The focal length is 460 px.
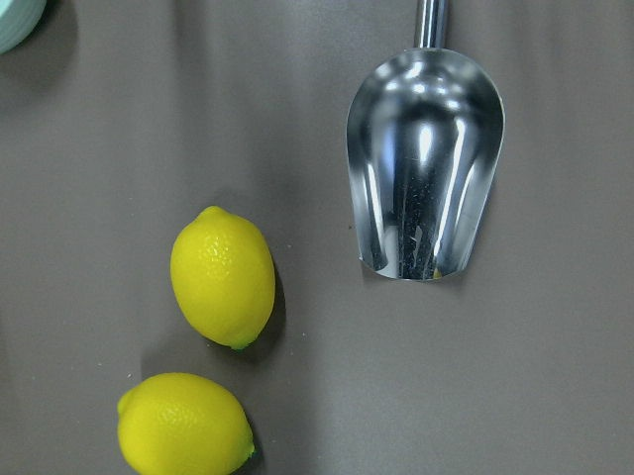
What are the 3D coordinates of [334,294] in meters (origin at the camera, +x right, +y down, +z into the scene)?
(0.012, 0.042, 0.329)

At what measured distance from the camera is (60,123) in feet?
1.155

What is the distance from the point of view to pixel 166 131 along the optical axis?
343 mm

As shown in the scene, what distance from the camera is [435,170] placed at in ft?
0.949

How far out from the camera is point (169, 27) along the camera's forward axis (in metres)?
0.345

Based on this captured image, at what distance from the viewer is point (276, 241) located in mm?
334

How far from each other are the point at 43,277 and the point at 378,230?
0.848 ft

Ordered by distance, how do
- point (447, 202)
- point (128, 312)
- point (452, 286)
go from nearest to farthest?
point (447, 202) < point (452, 286) < point (128, 312)

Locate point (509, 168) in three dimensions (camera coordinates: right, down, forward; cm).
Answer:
(13.3, -4.7, 31.8)

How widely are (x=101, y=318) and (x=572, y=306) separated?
339 mm

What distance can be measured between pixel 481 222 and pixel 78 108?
12.29 inches

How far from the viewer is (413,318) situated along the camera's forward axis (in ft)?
1.060

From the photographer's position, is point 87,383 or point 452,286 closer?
point 452,286

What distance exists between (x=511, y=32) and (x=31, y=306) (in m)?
0.408

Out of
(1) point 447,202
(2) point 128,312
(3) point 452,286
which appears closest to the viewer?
(1) point 447,202

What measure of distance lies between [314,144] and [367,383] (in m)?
0.175

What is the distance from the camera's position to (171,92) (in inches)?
13.53

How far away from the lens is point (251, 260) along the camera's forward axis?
28.2 centimetres

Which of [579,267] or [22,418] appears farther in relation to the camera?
[22,418]

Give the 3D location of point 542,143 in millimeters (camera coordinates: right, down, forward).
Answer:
(155, -64, 316)

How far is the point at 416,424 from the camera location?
322mm

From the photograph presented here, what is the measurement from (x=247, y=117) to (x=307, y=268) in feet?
0.394

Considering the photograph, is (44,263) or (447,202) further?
(44,263)
